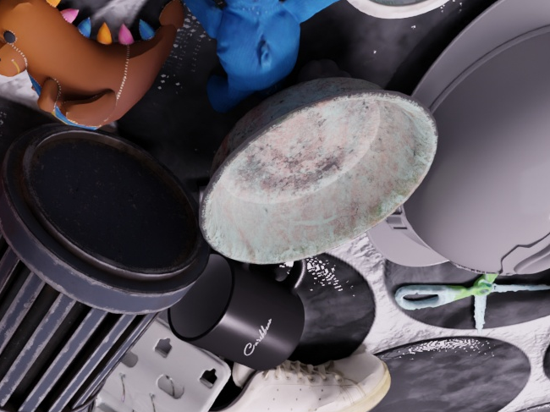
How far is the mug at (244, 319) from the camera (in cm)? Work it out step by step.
Edges: (167, 312), (305, 312)
Actual size ~ 11.5 cm
Apparent size = 305 - 167 = 138 px
Focal length ~ 780 px
Distance from the camera = focal length * actual size / apparent size = 780 * 11.5 / 138 = 65.0 cm
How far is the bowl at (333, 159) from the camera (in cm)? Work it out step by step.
Edges: (199, 219), (434, 119)
Actual size ~ 16.1 cm
Apparent size = sqrt((434 - 199)**2 + (219 - 119)**2) = 255 px
Distance from the camera = focal length * actual size / apparent size = 780 * 16.1 / 255 = 49.2 cm
